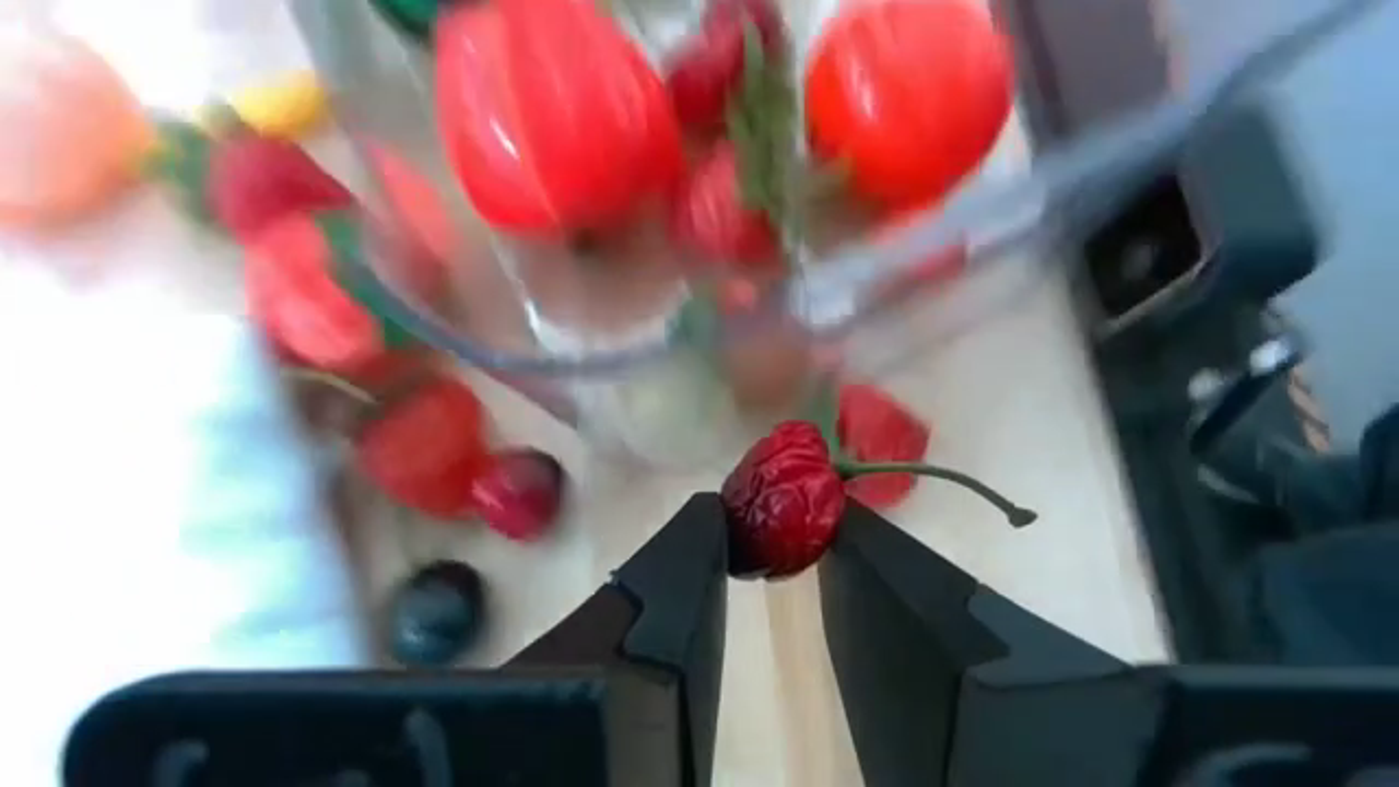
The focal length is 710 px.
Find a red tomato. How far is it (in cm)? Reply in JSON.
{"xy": [910, 75], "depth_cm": 17.3}
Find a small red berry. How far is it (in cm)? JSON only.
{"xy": [516, 484], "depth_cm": 17.0}
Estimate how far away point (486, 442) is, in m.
0.179
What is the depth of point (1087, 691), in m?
0.040
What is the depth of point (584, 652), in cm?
6.0
